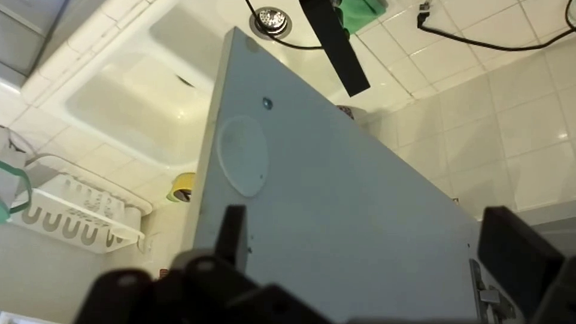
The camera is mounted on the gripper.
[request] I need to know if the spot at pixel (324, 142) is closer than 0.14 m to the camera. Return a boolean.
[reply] False
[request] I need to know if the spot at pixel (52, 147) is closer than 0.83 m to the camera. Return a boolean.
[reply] False
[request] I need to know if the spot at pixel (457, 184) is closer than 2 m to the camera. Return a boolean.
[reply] True
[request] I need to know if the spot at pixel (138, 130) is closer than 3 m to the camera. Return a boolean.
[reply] True
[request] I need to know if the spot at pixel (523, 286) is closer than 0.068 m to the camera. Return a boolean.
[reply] False
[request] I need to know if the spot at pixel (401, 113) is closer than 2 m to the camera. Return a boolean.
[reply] True
